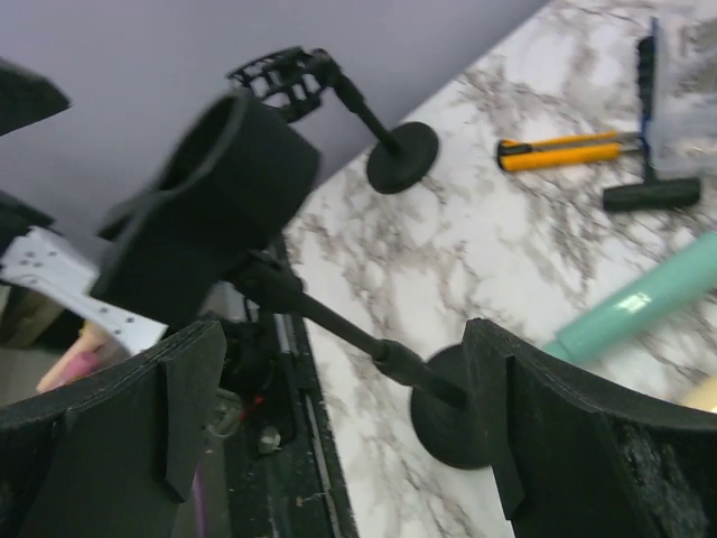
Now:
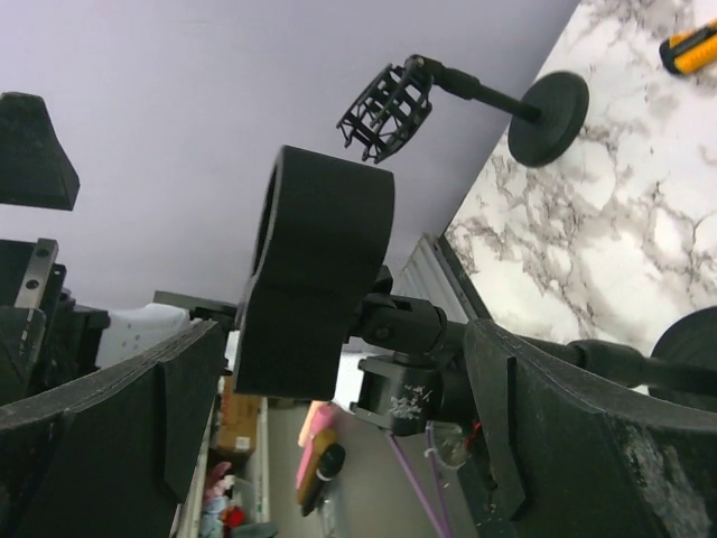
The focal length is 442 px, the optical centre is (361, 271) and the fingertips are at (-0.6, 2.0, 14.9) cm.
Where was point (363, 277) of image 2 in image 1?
[266, 229]
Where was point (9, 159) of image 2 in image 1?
out of view
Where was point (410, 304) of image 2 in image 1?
[279, 266]
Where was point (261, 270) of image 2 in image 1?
[186, 188]
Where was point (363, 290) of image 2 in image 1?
[253, 240]
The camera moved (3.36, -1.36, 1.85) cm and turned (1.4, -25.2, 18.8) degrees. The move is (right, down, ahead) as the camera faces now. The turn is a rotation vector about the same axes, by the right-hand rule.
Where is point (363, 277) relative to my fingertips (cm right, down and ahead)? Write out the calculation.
In image 1: (266, 229)
Lens distortion: small
With the camera's turn undone = (266, 229) rotated by (-1.4, 25.2, -18.8) degrees = (453, 241)
Parallax in x = 453 - 363 = 90 px
Pixels from centre = 453 - 361 = 92 px
Depth = (focal length * move right - pixels from centre * move ahead) / parallax = (442 * 3.36 - 92 * 1.85) / 90 = (1485.12 - 170.2) / 90 = 1314.92 / 90 = 14.6 cm
Right of the camera = (x - centre x) * depth / focal length = (363 - 361) * 14.6 / 442 = 0.1 cm
Down from the camera = (y - centre y) * depth / focal length = (277 - 271) * 14.6 / 442 = 0.2 cm
Offset = (right, down, depth) - fingertips = (0.1, 0.2, 14.6) - (-0.6, 2.0, 14.9) = (0.7, -1.8, -0.3) cm
Would the fingertips close on that exact spot? maybe
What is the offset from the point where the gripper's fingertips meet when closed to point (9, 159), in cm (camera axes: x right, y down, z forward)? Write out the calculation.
In image 1: out of view, so can't triangulate
Estimated depth ≈ 20.6 cm
Right of the camera ≈ -16.7 cm
Down from the camera ≈ -5.3 cm
Offset = (right, down, depth) - fingertips = (-16.7, -5.3, 20.6) - (-0.6, 2.0, 14.9) = (-16.1, -7.3, 5.7) cm
Would the fingertips close on that exact spot? no
